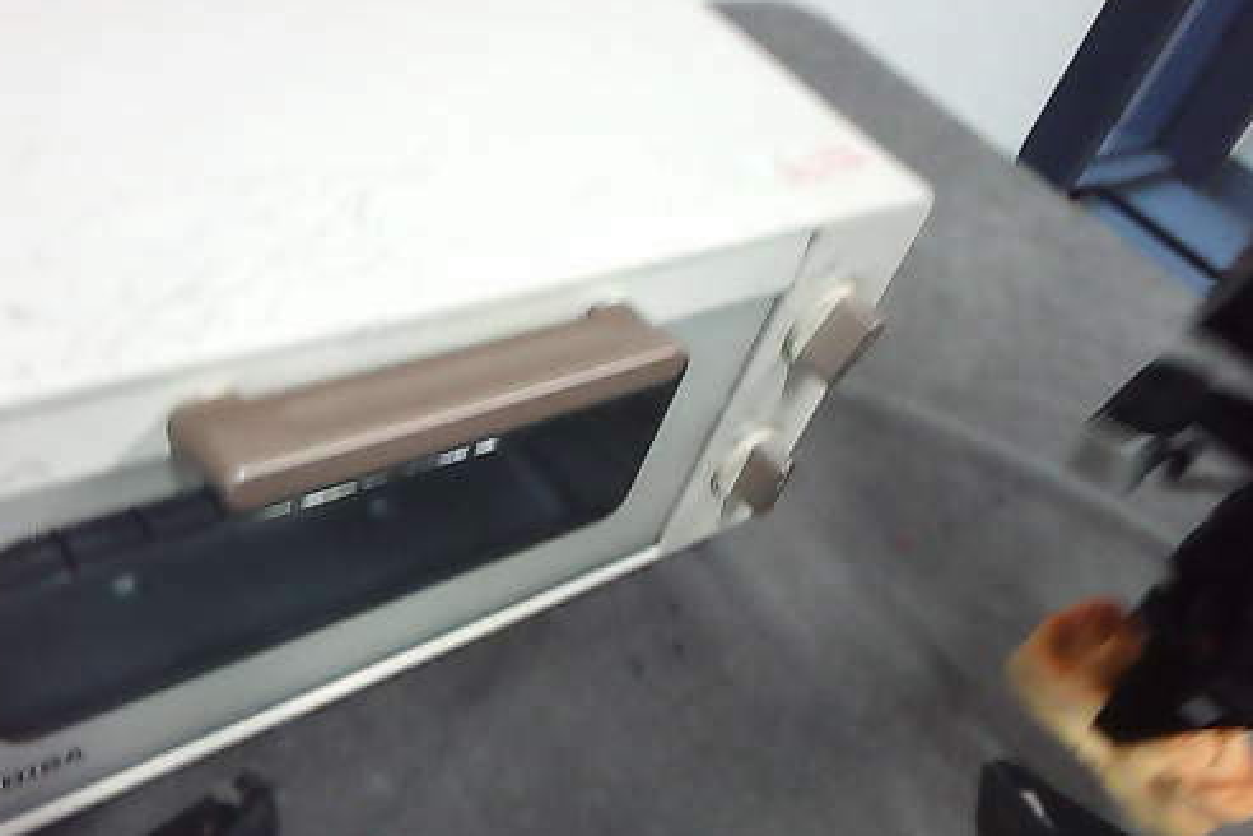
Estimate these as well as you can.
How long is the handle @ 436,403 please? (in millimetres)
Approximately 135 millimetres
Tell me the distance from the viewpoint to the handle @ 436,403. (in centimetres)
Approximately 27.5 centimetres
